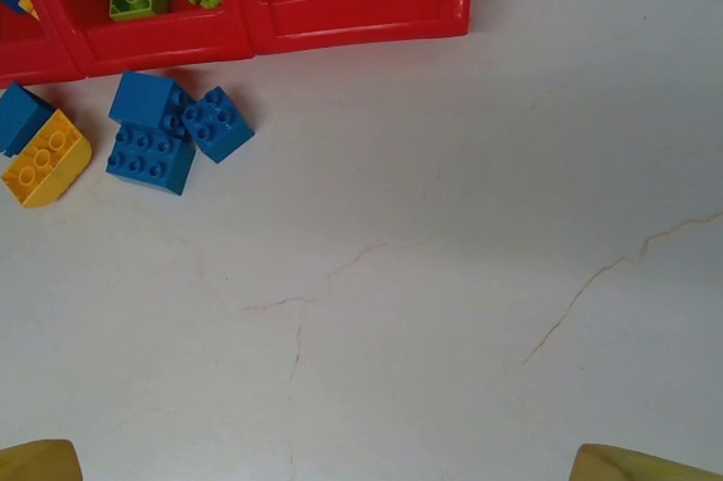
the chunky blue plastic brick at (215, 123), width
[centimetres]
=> My estimate is 3.1cm.
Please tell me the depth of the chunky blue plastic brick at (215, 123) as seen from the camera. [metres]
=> I'd say 0.299m.
